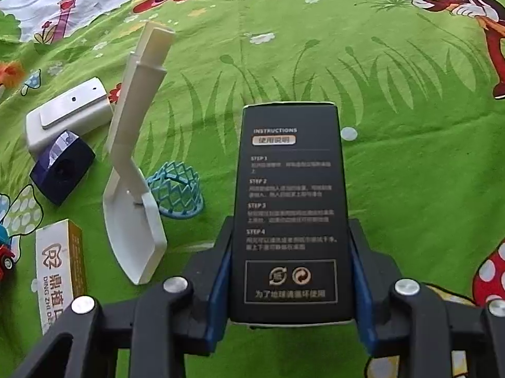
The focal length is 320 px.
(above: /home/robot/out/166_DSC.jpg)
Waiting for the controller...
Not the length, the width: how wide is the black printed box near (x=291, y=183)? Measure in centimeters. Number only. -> 3.7
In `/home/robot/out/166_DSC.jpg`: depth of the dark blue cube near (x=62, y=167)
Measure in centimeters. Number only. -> 17.9
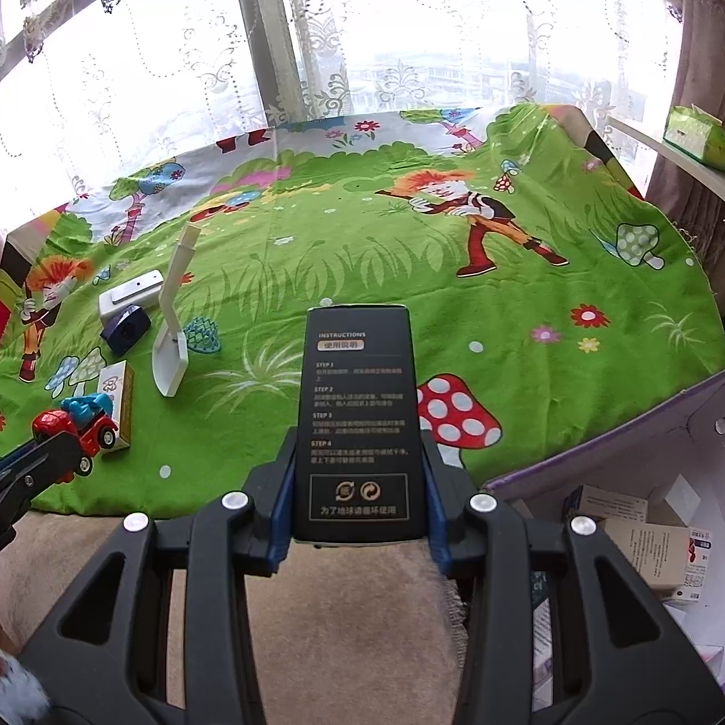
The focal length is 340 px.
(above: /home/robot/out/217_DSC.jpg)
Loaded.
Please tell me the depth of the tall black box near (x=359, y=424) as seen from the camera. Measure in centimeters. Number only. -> 10.1
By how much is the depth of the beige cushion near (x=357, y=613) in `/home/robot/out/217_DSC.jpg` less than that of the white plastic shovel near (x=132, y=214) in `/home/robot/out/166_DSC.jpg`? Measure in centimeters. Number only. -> 4.0
